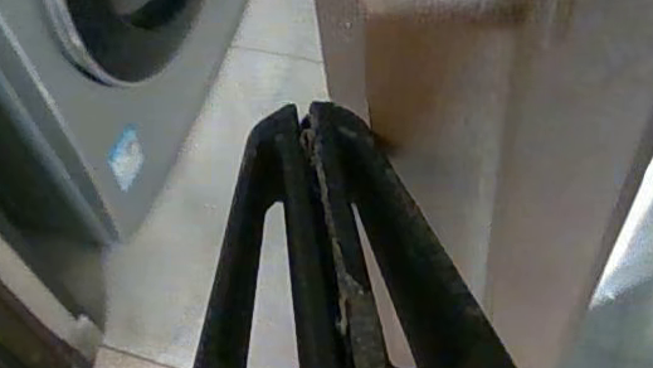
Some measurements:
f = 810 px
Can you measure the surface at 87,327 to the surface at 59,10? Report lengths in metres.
approx 0.471 m
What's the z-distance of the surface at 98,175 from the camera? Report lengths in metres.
Maybe 1.091 m.
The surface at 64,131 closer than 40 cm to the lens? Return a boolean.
false
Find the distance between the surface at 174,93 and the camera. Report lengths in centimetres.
Its depth is about 124.8 cm.
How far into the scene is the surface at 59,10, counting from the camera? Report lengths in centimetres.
Its depth is about 88.6 cm.
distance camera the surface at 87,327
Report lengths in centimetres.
I'd estimate 113.7 cm.
